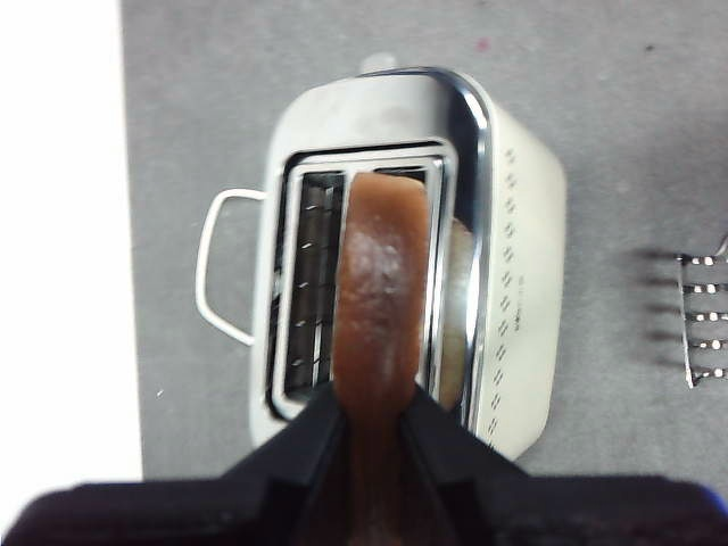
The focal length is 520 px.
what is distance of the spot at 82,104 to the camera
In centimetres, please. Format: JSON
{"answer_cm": 67.7}
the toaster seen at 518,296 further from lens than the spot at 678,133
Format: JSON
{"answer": false}
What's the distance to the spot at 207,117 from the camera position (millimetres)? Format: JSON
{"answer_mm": 648}
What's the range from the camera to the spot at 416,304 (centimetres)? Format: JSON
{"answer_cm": 10.0}
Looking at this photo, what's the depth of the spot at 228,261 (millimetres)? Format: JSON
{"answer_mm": 620}
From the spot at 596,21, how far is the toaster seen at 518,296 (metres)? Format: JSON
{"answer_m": 0.249}
